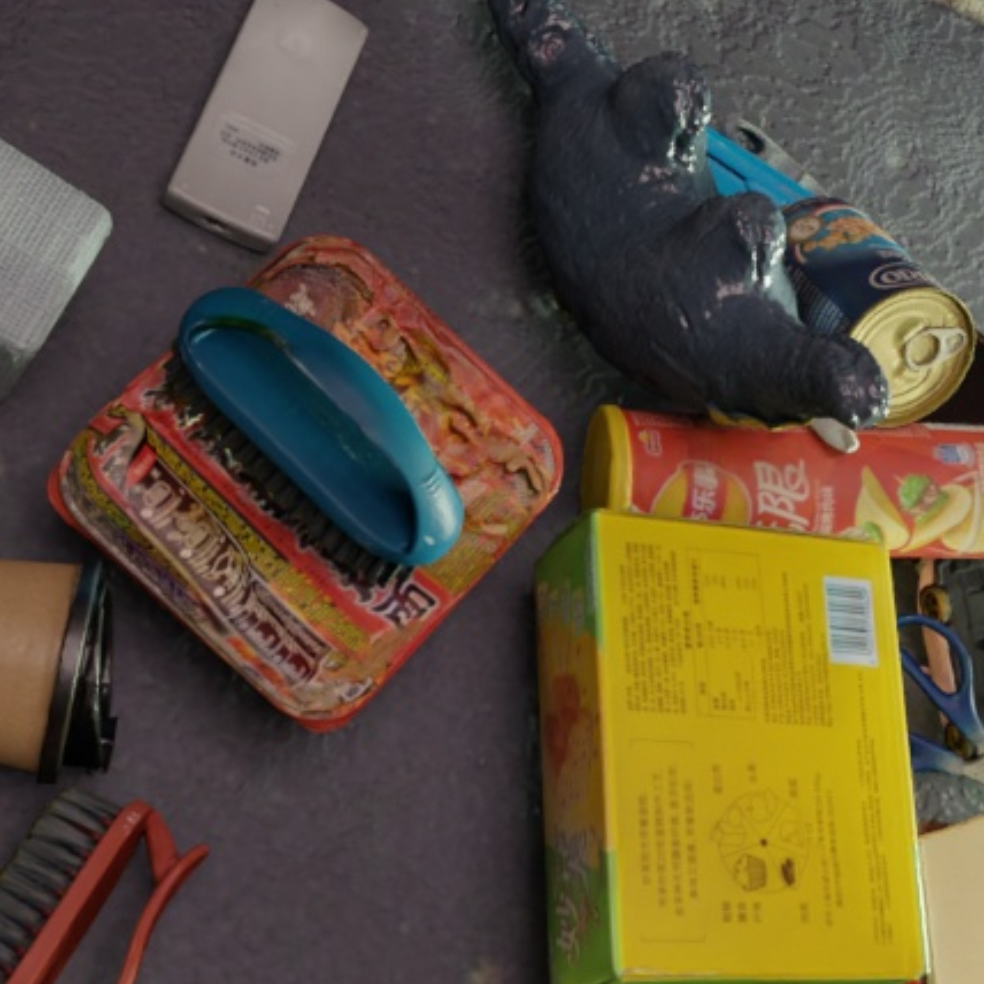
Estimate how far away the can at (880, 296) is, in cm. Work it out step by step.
Opposite edges: (803, 198), (948, 401)
True span parallel to the image plane ≈ 12.4 cm
Span in pixels = √((948 - 803)² + (401 - 198)²) = 249 px
Focal length ≈ 2110 px
Depth = focal length × true span / span in pixels = 2110 × 12.4 / 249 = 105.1 cm
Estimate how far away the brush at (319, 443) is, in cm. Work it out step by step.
Opposite edges: (200, 296), (451, 549)
True span parallel to the image plane ≈ 14.6 cm
Span in pixels = √((451 - 200)² + (549 - 296)²) = 356 px
Depth = focal length × true span / span in pixels = 2110 × 14.6 / 356 = 86.5 cm
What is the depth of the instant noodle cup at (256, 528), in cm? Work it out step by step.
Opposite edges: (447, 324), (174, 619)
True span parallel to the image plane ≈ 17.7 cm
Span in pixels = √((447 - 174)² + (619 - 324)²) = 402 px
Depth = focal length × true span / span in pixels = 2110 × 17.7 / 402 = 92.9 cm
